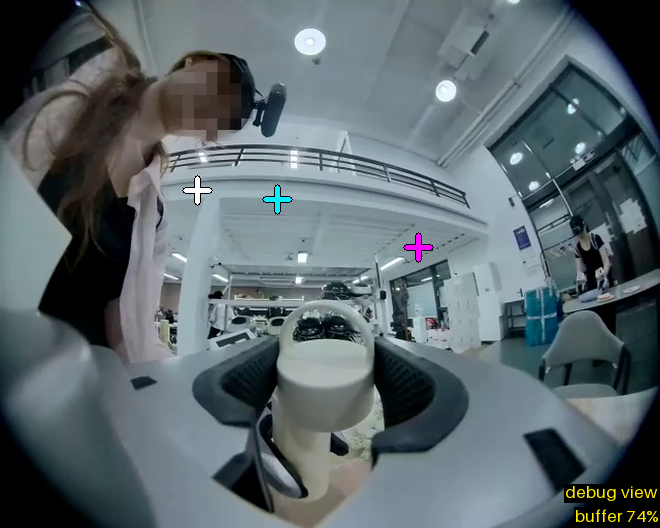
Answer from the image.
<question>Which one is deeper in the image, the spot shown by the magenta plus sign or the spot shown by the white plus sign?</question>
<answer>spot shown by the magenta plus sign</answer>
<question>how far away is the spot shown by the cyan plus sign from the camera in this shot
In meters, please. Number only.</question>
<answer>1.85</answer>
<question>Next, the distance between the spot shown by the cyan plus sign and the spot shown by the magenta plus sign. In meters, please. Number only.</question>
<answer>4.08</answer>
